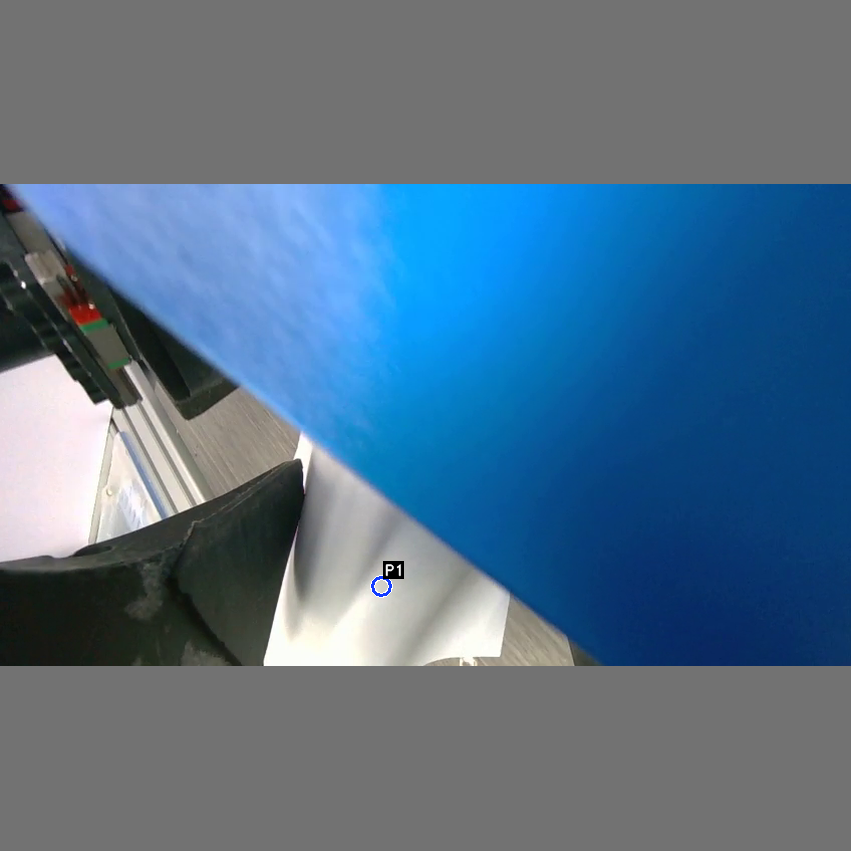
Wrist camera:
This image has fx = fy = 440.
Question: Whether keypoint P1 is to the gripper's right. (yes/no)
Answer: no

